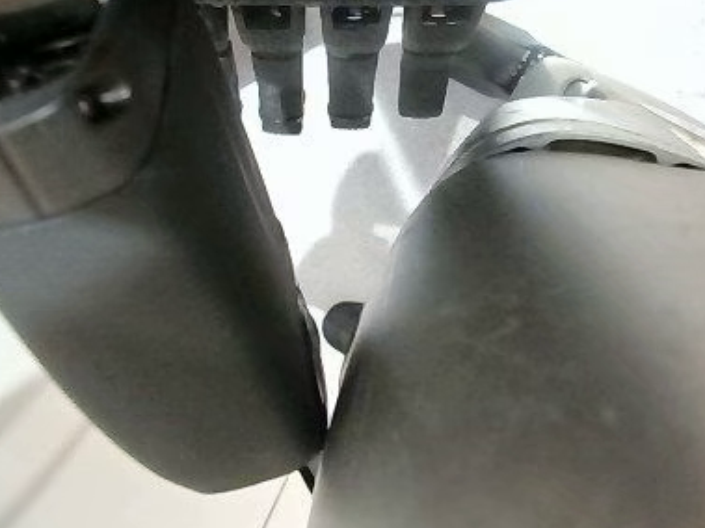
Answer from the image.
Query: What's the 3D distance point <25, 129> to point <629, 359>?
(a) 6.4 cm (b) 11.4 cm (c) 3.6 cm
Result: a
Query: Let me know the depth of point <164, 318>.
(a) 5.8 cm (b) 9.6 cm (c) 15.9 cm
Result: a
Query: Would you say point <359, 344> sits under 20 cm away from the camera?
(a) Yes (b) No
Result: a
